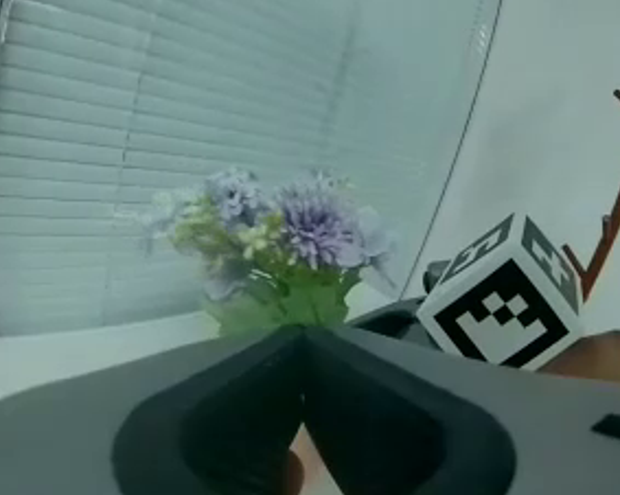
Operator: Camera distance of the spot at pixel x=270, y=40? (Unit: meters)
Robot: about 0.378 m
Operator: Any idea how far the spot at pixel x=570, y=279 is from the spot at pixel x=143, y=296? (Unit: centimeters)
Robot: about 47.9 cm
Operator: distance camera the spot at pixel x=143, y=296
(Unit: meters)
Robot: about 0.450 m
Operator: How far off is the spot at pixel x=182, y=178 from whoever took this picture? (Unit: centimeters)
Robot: about 40.2 cm
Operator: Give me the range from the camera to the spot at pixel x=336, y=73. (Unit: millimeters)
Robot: about 481 mm
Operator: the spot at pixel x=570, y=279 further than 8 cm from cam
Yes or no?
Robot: yes
